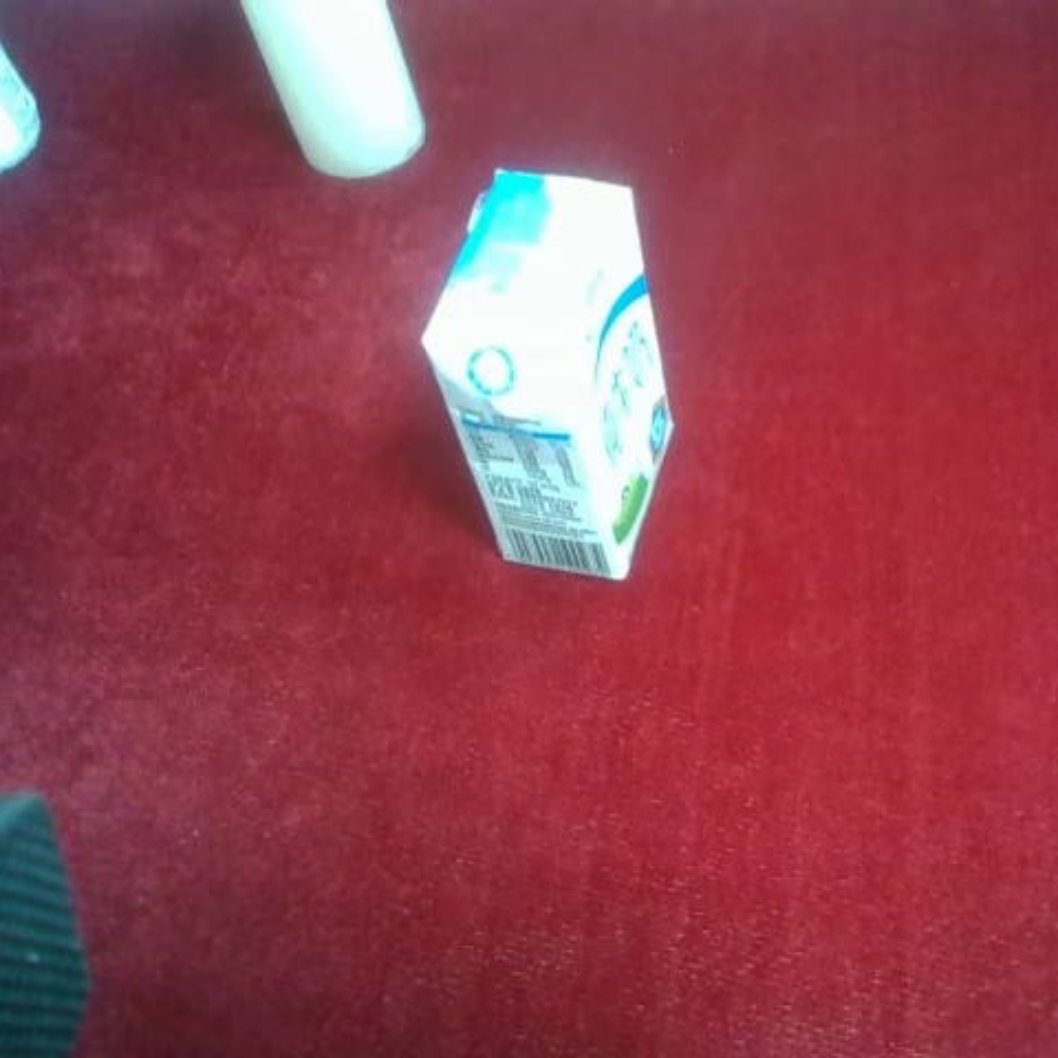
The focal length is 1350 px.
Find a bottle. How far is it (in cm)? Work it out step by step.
Pixel: (333, 56)
Opposite edges: (280, 97), (401, 56)
Size in the image = √((401 - 280)² + (97 - 56)²) = 128 px
Physical size ≈ 4.8 cm
Distance = focal length × physical size / size in the image = 1350 × 4.8 / 128 = 50.6 cm
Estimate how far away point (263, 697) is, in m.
0.407
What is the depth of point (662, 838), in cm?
37.6
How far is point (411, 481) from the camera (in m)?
0.447
